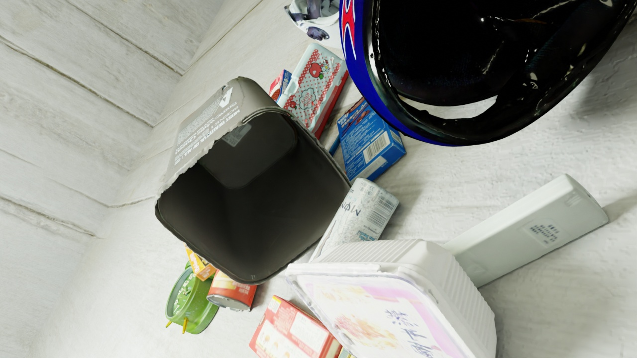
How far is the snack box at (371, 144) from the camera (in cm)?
65.1
